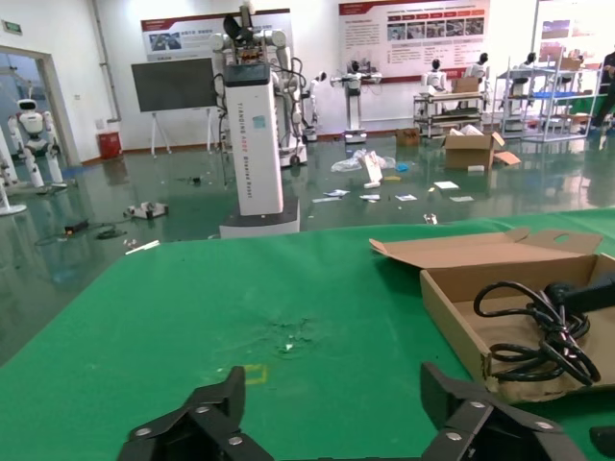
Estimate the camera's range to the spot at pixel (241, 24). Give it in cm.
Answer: 224.0
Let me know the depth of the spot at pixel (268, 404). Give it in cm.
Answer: 37.4
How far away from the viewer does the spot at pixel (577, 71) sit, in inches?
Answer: 193.8
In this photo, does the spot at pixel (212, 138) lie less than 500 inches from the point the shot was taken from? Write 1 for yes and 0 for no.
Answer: 1
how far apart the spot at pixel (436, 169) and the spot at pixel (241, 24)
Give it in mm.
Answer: 2758
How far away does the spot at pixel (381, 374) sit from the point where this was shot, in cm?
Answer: 40.3
